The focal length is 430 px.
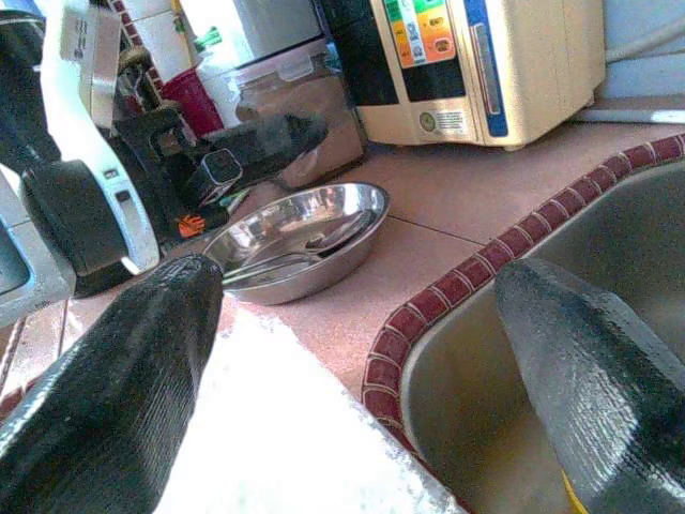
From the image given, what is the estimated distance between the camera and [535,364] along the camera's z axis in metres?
0.084

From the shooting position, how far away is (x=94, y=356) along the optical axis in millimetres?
61

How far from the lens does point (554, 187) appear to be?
32.0 centimetres

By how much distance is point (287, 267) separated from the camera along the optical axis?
0.333m

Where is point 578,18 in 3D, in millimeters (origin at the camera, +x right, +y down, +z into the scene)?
(197, -191, 348)

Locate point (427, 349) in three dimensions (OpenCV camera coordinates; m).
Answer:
(0.052, 0.057, 0.251)

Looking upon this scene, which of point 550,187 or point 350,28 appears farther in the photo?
point 350,28

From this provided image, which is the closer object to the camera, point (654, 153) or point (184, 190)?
point (184, 190)

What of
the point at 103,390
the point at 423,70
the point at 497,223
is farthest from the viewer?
the point at 423,70

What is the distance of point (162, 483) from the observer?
0.070 m

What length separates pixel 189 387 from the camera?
7.9 centimetres

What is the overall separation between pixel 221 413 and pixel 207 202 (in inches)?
3.84

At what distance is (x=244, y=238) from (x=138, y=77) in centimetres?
41.5

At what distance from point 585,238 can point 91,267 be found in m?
0.312

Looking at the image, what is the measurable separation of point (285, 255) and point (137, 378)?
0.294 meters

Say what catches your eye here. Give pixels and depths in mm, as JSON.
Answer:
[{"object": "bowl", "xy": [300, 236], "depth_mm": 375}]

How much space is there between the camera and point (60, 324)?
0.430m

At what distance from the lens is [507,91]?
0.333m
